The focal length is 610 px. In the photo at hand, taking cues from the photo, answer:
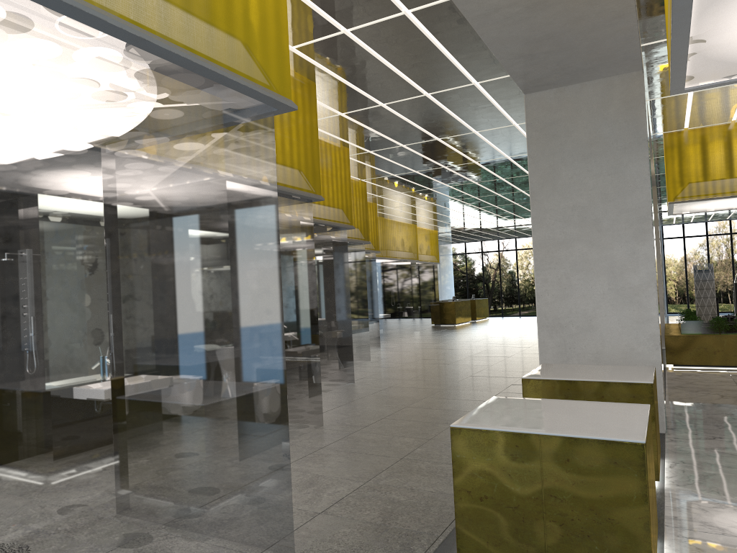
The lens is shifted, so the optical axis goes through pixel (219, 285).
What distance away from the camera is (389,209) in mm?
27127

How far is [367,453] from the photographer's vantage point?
28.1ft

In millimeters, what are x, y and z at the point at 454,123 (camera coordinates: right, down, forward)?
(5218, -3590, 13588)

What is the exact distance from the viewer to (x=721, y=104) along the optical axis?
12951 millimetres

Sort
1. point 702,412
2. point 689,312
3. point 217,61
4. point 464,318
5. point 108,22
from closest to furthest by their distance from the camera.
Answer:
point 108,22 → point 217,61 → point 702,412 → point 689,312 → point 464,318

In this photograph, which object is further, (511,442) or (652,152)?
(652,152)

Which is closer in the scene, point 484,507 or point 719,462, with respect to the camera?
point 484,507

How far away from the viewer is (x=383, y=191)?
22.2 metres

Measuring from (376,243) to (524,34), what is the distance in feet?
57.6

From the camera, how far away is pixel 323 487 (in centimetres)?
714

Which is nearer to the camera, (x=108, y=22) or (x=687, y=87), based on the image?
(x=108, y=22)

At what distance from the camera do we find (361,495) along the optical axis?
680cm

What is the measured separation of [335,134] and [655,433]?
928 centimetres

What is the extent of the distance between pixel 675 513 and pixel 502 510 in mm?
2551

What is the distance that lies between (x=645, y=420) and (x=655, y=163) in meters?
18.3

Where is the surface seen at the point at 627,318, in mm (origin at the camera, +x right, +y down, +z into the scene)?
(6139, 493, 9245)

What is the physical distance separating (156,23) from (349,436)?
24.1ft

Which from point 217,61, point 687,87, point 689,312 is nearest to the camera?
point 217,61

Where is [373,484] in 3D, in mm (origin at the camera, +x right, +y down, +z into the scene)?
(1789, 2313, 7139)

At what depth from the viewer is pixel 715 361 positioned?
15.1 meters

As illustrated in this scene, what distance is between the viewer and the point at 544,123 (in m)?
9.88

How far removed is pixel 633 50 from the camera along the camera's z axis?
834cm

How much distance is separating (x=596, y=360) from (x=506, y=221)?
2712 cm
